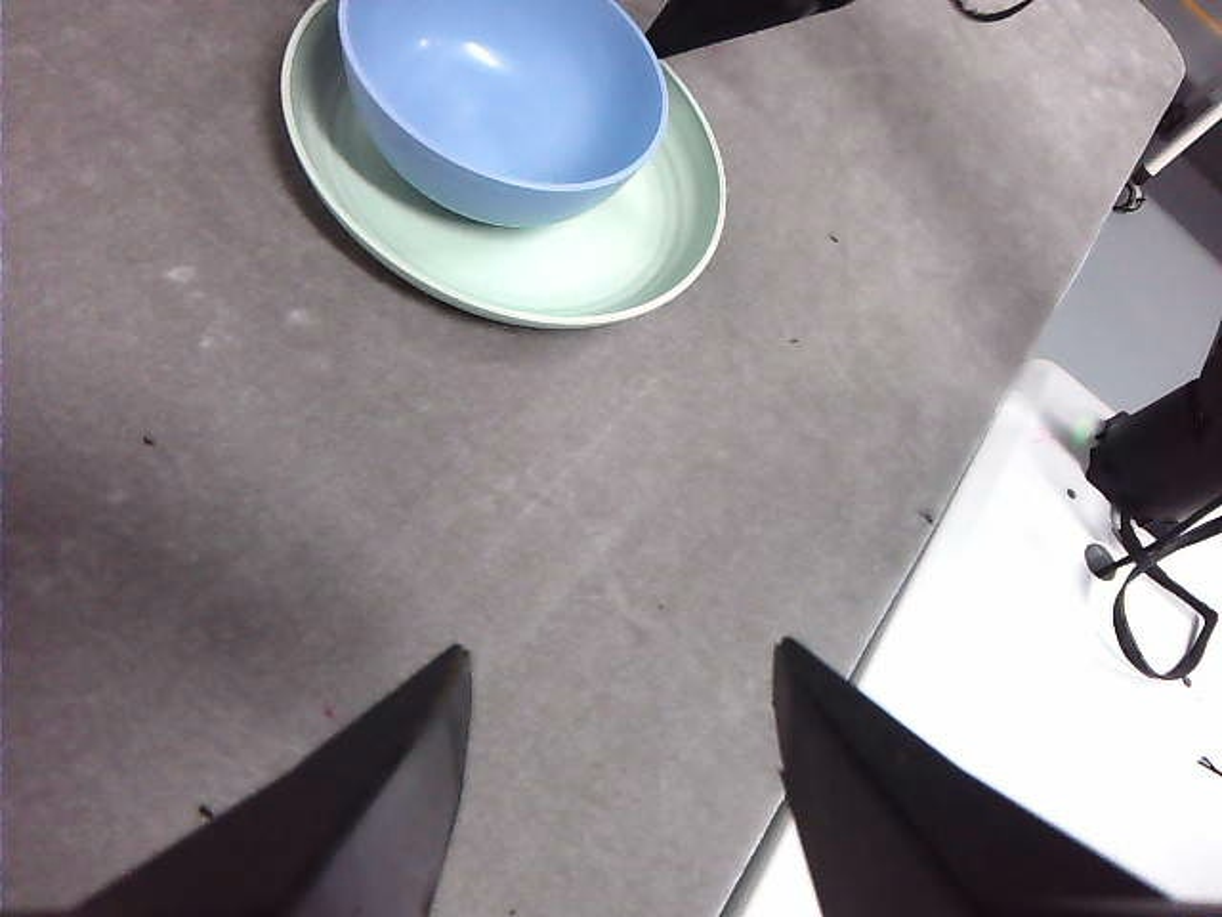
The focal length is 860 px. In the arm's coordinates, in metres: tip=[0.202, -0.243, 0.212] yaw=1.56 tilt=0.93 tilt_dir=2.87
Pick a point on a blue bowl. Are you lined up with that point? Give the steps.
Blue bowl: at (516, 109)
Where the gripper would land if lowered vertically: (438, 837)
Gap right in the picture ≈ 0.001 m
Gap up in the picture ≈ 0.321 m
Picture right, in the arm's axes = (cos(yaw), sin(yaw)) = (cos(1.56), sin(1.56)) = (0.011, 1.000)
Picture up, in the arm's axes = (-sin(yaw), cos(yaw)) = (-1.000, 0.011)
Move = gap right × picture right + gap up × picture up = 0.001 × (0.011, 1.000) + 0.321 × (-1.000, 0.011) = (-0.321, 0.005) m
Goal = tip + move = (0.202, -0.243) + (-0.321, 0.005) = (-0.119, -0.238) m
Length of the move = √((-0.321)² + 0.005²) = 0.321 m
Lined up (within 0.02 m)? 0.321 ≥ 0.02, so no
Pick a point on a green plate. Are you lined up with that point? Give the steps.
Green plate: at (604, 266)
Where the gripper would land if lowered vertically: (438, 837)
Gap right in the picture ≈ 0.049 m
Gap up in the picture ≈ 0.245 m
Picture right, in the arm's axes = (cos(yaw), sin(yaw)) = (cos(1.56), sin(1.56)) = (0.011, 1.000)
Picture up, in the arm's axes = (-sin(yaw), cos(yaw)) = (-1.000, 0.011)
Move = gap right × picture right + gap up × picture up = 0.049 × (0.011, 1.000) + 0.245 × (-1.000, 0.011) = (-0.244, 0.052) m
Goal = tip + move = (0.202, -0.243) + (-0.244, 0.052) = (-0.042, -0.191) m
Length of the move = √((-0.244)² + 0.052²) = 0.249 m
Lined up (within 0.02 m)? 0.249 ≥ 0.02, so no
